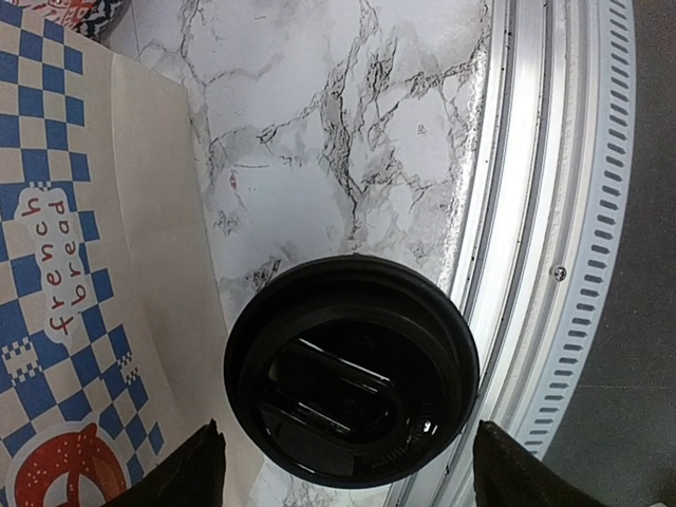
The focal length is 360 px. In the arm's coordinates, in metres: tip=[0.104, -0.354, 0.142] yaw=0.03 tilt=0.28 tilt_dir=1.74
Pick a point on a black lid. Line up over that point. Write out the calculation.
Black lid: at (353, 363)
Spot straight below the gripper: (349, 418)
Offset right in the image ≈ 0.002 m
Offset up in the image ≈ 0.021 m
Image right, in the arm's axes = (cos(yaw), sin(yaw)) = (cos(0.03), sin(0.03)) = (1.000, 0.030)
Image up, in the arm's axes = (-sin(yaw), cos(yaw)) = (-0.030, 1.000)
Move = offset right · image right + offset up · image up = 0.002 · (1.000, 0.030) + 0.021 · (-0.030, 1.000) = (0.001, 0.021) m
Target = tip + move = (0.104, -0.354) + (0.001, 0.021) = (0.105, -0.333) m
Distance to move = √(0.001² + 0.021²) = 0.021 m
Lined up before the move (within 0.02 m)? 0.021 ≥ 0.02, so no
